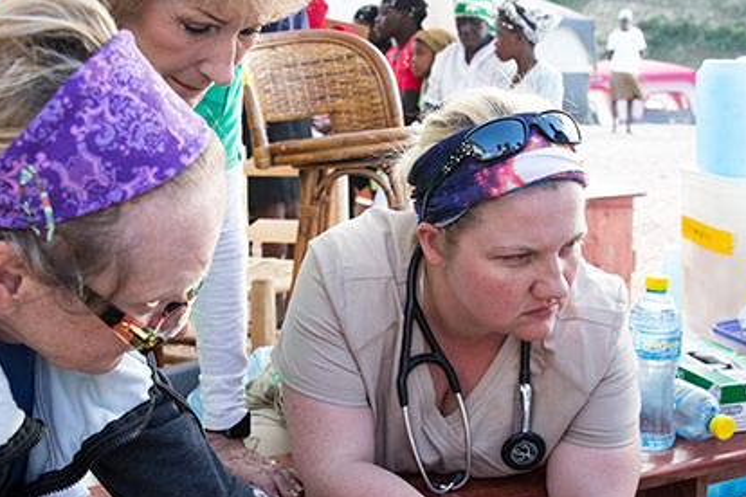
> How far off is the sunglasses on head at pixel column 500, row 144 from whoever took this picture? Reply in plain English.
The camera is 1.28m from the sunglasses on head at pixel column 500, row 144.
> Say which is more distant from the camera: the purple paisley headband at pixel column 81, row 150 or the plastic water bottle at pixel column 656, row 361. Reply in plain English.
Looks like the plastic water bottle.
> Tell me the actual length of the sunglasses on head at pixel column 500, row 144. Reply in plain English.
Probably 0.17m.
